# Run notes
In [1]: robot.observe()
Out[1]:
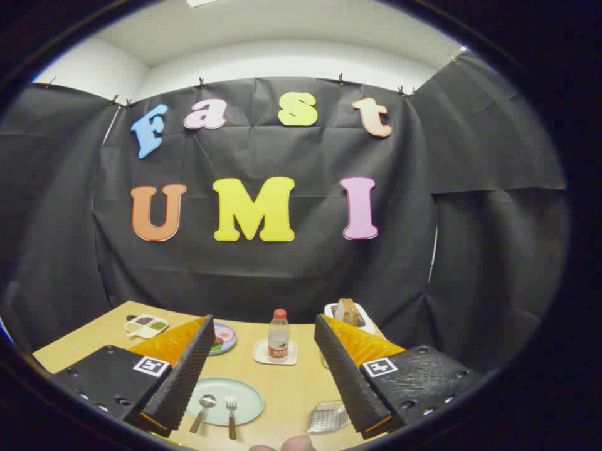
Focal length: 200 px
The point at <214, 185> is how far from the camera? About 31.1 inches.
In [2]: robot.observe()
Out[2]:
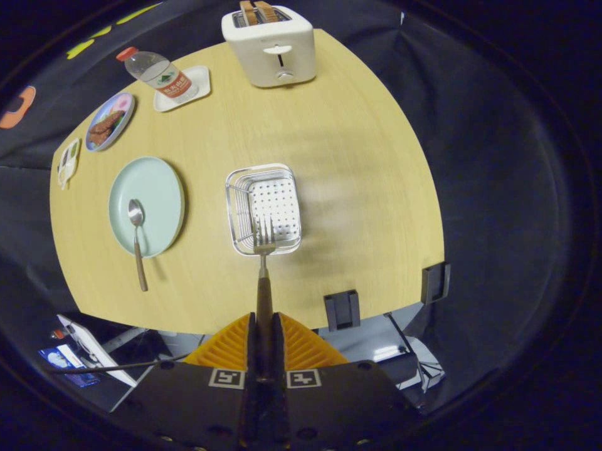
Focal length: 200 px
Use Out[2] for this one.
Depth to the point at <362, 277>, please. I'd estimate 11.5 inches.
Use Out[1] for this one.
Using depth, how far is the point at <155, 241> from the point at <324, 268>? I'd say 30.4 inches.
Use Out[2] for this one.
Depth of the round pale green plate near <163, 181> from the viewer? The depth is 11.2 inches.
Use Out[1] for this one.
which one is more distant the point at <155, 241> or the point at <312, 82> The point at <312, 82> lies farther out.
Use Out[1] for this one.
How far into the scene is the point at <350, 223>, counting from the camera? Estimated at 32.6 inches.
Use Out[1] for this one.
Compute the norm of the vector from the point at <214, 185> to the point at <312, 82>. Just about 34.6 inches.
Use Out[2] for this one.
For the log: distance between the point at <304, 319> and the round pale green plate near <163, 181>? Approximately 14.2 inches.
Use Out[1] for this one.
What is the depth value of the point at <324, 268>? Close to 32.7 inches.
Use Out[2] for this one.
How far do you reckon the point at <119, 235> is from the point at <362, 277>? It comes to 17.9 inches.
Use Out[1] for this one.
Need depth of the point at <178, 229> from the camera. About 30.1 inches from the camera.
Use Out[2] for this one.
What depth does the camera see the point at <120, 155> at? It's about 11.3 inches away.
